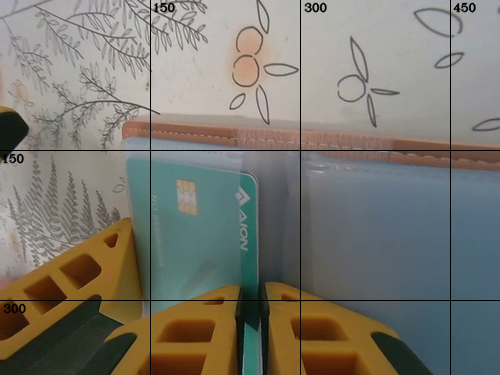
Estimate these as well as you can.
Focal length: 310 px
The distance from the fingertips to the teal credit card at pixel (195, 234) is 3 cm.
